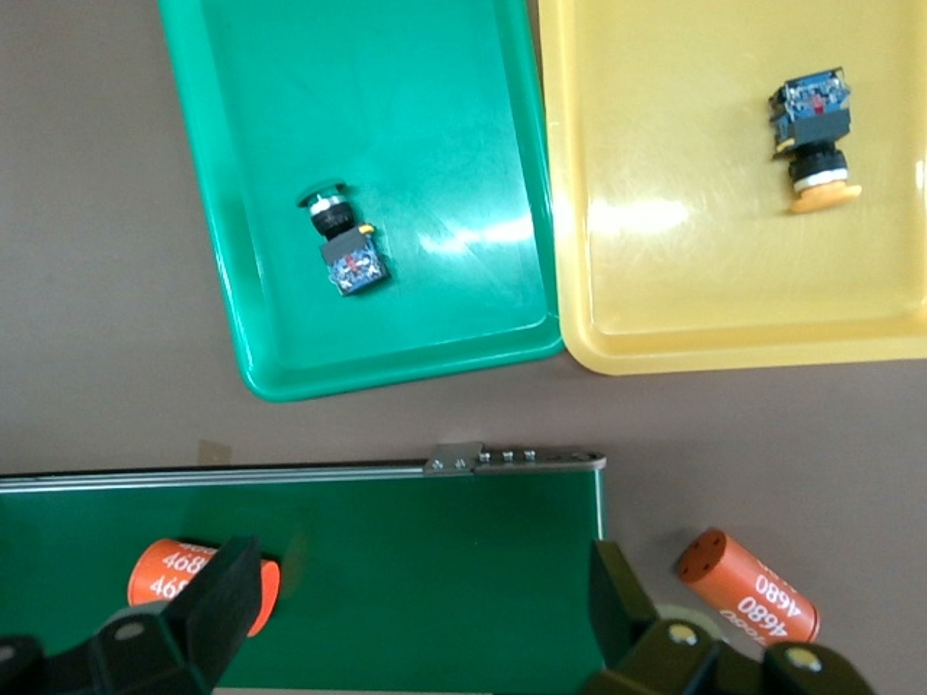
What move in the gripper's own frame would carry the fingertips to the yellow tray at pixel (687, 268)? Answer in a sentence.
The displacement from the fingertips to the yellow tray at pixel (687, 268) in the end-effector frame is 6.5 inches to the right, 3.5 inches up and 9.1 inches forward.
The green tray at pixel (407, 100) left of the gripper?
Yes.
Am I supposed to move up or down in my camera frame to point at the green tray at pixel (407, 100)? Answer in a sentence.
In this camera frame, the fingers aim at the green tray at pixel (407, 100) once they move up.
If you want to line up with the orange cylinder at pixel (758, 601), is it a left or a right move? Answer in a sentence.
The side of the gripper that the orange cylinder at pixel (758, 601) is on is the right.
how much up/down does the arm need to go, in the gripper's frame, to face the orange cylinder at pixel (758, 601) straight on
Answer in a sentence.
In the tool frame, the up-or-down offset from the tool line to the orange cylinder at pixel (758, 601) is 5.1 inches down.
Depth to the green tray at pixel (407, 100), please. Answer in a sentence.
The camera is separated from the green tray at pixel (407, 100) by 15.8 inches.
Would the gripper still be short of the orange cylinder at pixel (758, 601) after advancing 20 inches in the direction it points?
No.
